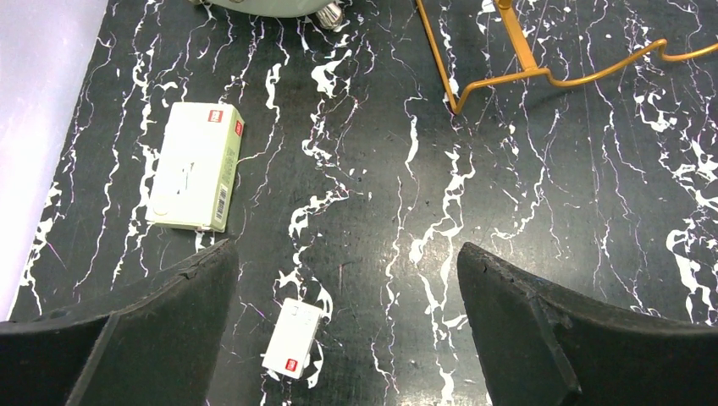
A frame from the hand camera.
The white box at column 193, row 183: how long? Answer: 11.2 cm
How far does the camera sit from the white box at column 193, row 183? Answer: 30.4 cm
